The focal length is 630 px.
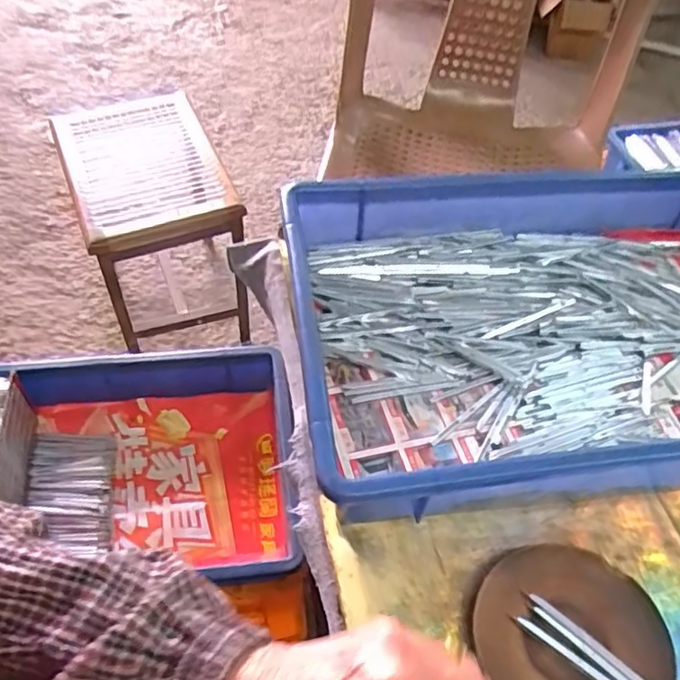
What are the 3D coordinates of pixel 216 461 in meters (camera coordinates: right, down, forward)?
(-0.147, 0.148, 0.726)

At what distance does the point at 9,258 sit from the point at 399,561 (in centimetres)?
121.7

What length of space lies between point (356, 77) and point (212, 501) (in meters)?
0.606

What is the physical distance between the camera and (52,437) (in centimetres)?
73.9

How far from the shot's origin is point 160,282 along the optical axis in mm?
1311

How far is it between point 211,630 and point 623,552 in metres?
0.284

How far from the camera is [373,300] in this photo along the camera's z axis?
1.732 feet

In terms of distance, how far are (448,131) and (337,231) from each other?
0.489 m

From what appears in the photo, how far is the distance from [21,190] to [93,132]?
1.464 feet

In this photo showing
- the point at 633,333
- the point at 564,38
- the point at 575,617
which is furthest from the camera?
the point at 564,38

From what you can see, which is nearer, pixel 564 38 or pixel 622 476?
pixel 622 476

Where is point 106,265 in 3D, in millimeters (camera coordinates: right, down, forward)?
(-358, -107, 968)

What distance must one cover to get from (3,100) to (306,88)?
2.575 feet

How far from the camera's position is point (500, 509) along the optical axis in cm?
42.7

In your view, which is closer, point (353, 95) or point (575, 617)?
point (575, 617)

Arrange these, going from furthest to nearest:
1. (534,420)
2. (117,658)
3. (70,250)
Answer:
(70,250)
(534,420)
(117,658)

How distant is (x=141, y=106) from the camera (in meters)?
1.116

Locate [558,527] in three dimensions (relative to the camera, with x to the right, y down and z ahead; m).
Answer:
(0.150, 0.130, 0.420)

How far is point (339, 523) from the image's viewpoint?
1.340 ft

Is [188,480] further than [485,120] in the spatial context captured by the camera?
No

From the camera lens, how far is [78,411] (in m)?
0.778

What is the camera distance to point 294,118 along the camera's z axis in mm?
1707

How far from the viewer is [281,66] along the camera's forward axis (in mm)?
1806
